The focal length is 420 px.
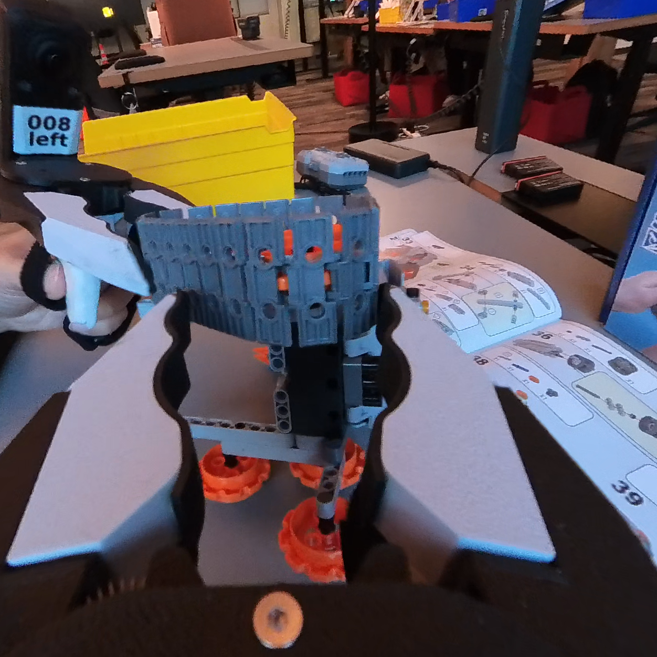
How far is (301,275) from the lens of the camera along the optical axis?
0.120 metres

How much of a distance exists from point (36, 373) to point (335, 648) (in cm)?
34.2

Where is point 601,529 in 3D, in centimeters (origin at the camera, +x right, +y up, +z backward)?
(4.0, -3.0, -6.9)

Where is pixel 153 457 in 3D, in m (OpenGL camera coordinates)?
(-0.032, -0.023, -0.072)

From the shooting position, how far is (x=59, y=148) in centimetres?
25.1

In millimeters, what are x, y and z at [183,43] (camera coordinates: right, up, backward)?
(-824, 1593, -2277)

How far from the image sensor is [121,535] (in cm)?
6.1

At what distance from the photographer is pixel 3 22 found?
0.191 m

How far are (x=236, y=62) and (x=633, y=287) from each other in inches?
61.03

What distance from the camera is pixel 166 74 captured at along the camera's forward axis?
1.372m

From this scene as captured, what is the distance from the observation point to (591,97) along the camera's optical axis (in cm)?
268.8

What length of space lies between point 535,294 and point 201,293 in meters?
0.258

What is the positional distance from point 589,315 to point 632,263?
2.27 inches

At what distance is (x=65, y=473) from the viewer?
0.224ft

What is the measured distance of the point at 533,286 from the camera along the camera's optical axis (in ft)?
1.053

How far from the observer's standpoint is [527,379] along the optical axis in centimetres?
27.1
